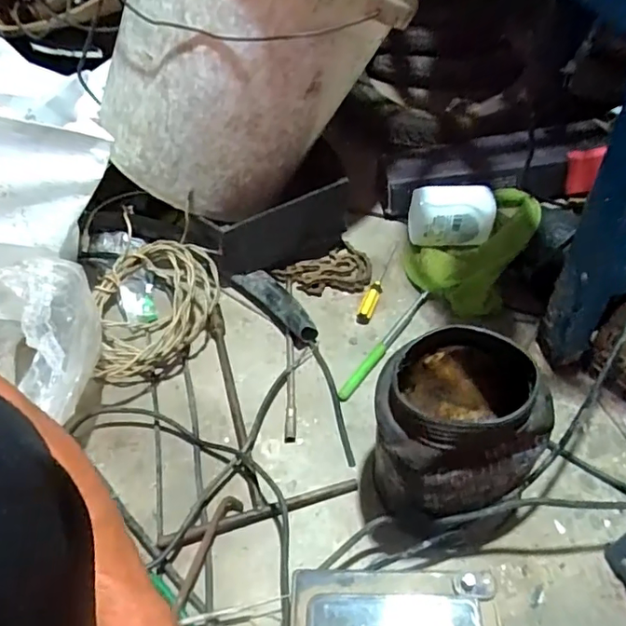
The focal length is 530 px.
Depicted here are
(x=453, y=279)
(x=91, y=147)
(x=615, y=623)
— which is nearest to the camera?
(x=615, y=623)

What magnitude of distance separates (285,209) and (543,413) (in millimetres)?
428

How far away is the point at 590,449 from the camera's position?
556mm

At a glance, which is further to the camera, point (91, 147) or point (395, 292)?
point (395, 292)

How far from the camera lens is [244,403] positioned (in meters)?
0.624

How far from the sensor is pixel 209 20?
0.549 metres

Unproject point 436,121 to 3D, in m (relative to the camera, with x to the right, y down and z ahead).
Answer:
(0.220, -0.341, 0.949)

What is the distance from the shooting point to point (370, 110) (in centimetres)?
97.5

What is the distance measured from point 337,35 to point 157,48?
199mm

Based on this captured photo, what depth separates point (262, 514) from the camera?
526 mm

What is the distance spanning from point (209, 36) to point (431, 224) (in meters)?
0.364

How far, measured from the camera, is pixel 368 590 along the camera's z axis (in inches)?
15.58

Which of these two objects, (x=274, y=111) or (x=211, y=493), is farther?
(x=274, y=111)

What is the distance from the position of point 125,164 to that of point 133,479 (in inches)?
15.07

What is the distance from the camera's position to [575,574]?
0.475 m

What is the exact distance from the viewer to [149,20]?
0.560 m

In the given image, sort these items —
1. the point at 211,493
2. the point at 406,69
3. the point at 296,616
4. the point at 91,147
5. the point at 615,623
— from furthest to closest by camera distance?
the point at 406,69 > the point at 91,147 > the point at 211,493 > the point at 615,623 > the point at 296,616

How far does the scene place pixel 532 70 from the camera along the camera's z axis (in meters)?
0.924

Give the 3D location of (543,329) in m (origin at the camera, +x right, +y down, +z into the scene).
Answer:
(0.267, 0.019, 0.618)

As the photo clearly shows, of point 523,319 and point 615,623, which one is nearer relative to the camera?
point 615,623

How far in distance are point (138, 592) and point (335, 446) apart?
29.9 centimetres

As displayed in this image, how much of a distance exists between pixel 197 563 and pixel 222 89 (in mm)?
484

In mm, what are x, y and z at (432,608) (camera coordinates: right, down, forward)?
(86, 212, 382)
